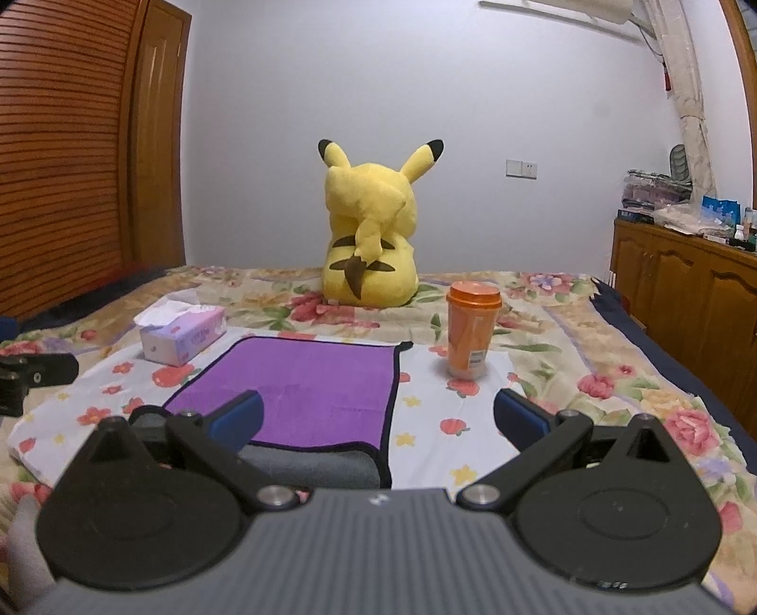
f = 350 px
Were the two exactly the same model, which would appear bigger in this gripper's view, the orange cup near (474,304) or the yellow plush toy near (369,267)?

the orange cup

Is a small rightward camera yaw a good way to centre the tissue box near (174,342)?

no

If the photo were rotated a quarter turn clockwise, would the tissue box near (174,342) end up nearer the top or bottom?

top

